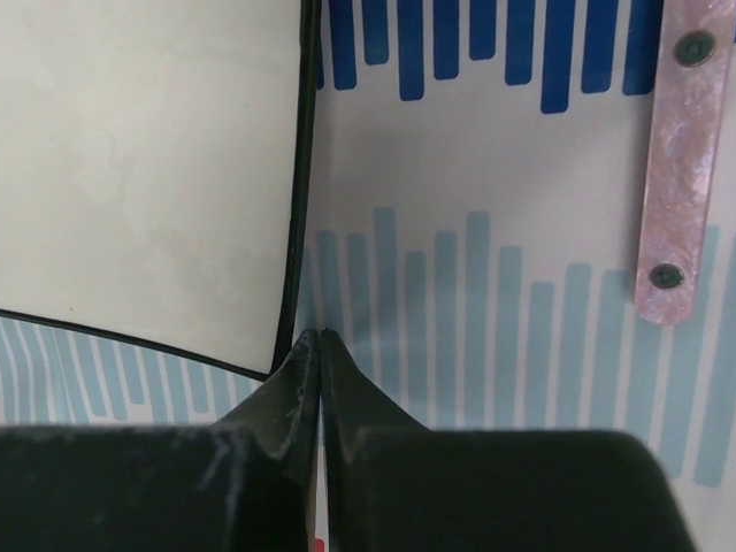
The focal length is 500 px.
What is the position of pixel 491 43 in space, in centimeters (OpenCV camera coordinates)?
(2.8, -5.4, 11.8)

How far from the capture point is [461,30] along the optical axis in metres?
0.119

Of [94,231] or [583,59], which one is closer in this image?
[583,59]

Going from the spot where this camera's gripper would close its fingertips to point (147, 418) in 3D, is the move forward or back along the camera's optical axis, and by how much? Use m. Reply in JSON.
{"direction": "forward", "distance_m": 0.026}

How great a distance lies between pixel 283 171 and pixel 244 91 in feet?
0.077

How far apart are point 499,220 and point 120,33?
114 mm

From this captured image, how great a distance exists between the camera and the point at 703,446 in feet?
0.476

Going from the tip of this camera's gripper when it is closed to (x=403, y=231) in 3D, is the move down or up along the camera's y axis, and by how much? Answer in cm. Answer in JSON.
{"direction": "up", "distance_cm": 3.1}

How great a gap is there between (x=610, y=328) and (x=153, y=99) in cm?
14.0

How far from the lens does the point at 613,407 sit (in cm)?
14.4

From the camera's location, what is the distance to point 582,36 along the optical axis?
0.378 feet

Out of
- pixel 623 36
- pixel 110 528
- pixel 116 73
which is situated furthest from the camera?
pixel 116 73

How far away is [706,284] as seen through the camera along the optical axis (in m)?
0.130

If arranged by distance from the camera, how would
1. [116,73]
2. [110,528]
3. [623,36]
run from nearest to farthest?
[110,528]
[623,36]
[116,73]

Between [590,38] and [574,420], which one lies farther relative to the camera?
[574,420]

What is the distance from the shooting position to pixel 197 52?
12.9 centimetres

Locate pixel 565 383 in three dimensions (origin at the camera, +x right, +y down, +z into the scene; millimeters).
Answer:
(55, 30, 144)

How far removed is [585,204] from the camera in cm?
12.6

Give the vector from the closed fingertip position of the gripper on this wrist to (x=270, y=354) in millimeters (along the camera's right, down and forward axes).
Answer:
(-17, 6, 9)

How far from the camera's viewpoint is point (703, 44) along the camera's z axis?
0.359 feet

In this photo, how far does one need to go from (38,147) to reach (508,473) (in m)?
0.167

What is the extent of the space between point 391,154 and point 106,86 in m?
0.084

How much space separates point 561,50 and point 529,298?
0.061 metres

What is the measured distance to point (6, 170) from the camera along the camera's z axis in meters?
0.150

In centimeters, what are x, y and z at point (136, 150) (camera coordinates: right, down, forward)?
(-6.9, -3.7, 14.1)

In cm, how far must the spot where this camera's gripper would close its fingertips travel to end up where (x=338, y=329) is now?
0.6
